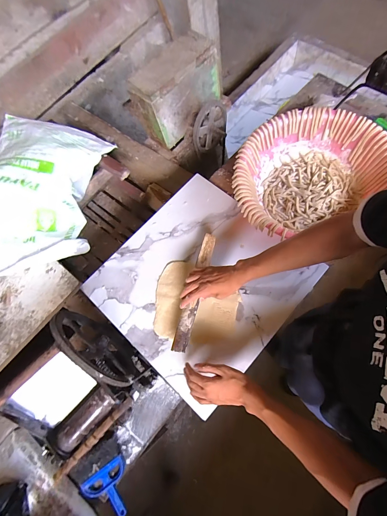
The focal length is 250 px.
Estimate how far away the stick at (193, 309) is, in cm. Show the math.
Edge pixels: (210, 234), (177, 352)
Actual size ≈ 30.8 cm
Size in pixels = √((210 − 177)² + (352 − 234)²) = 123 px
Depth = focal length × actual size ÷ size in pixels = 250 × 30.8 ÷ 123 = 62.6 cm
